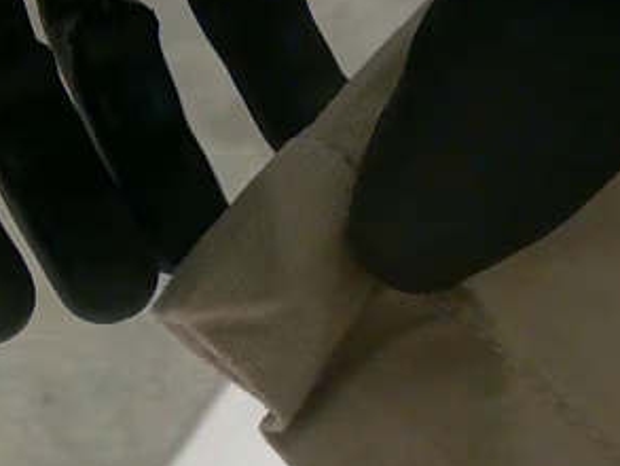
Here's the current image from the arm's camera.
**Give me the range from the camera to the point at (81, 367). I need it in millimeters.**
Measured from the camera, the point at (81, 367) is 553 mm away.

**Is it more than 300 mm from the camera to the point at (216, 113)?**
Yes

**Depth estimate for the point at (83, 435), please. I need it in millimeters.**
The point at (83, 435) is at a depth of 551 mm.

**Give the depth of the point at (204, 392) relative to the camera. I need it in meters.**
The estimated depth of the point at (204, 392) from the camera is 0.588 m.

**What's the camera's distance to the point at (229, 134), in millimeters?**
Seen from the camera, the point at (229, 134) lies at a depth of 609 mm.

